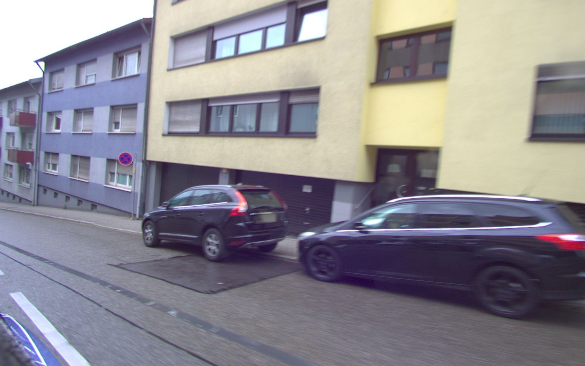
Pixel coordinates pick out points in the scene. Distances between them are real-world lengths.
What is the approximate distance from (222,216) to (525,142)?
6173mm

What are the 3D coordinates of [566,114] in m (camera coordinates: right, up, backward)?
(5.42, 1.32, -6.47)

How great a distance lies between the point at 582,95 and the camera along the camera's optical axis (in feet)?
20.9

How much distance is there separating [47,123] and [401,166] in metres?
25.7

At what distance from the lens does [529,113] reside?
6.35m

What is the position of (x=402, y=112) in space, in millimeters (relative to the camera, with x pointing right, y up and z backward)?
(2769, 1718, -8189)

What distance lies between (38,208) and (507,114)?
1057 inches

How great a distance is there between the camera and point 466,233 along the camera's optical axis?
14.3ft

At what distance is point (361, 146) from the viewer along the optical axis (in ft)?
28.2

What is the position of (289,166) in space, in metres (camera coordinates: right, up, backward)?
(-0.10, 0.47, -9.88)

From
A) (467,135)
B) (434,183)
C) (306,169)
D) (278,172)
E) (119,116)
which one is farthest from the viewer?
(119,116)

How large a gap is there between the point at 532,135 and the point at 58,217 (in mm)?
19423

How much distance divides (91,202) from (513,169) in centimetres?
2031

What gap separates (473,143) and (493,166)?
599 mm

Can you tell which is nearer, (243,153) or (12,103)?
(243,153)

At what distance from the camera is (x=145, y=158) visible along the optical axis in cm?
1497

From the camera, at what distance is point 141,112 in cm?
1553

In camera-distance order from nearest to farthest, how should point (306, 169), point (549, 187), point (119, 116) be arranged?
point (549, 187) < point (306, 169) < point (119, 116)

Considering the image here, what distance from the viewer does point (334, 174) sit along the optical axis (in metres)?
8.93

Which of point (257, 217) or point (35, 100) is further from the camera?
point (35, 100)

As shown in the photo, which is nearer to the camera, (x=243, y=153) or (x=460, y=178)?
(x=460, y=178)

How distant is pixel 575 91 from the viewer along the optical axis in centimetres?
649

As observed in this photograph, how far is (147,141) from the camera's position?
14906mm
